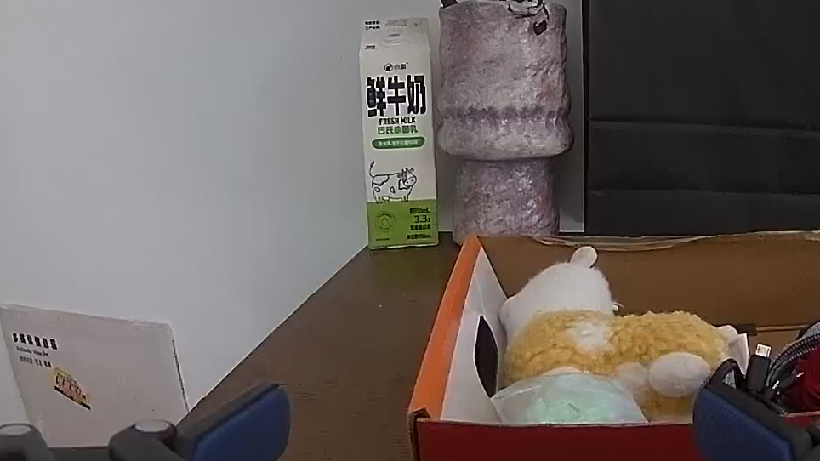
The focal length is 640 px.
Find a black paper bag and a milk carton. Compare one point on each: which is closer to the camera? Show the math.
Black paper bag: at (712, 28), depth ≈ 54.3 cm
Milk carton: at (395, 51), depth ≈ 59.8 cm
Compare the depths: 54.3 < 59.8
Answer: black paper bag
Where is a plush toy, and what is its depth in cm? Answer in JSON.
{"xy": [561, 323], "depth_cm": 28.2}
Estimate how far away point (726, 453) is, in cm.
11.1
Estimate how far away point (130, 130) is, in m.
0.755
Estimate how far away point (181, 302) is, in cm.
80.7
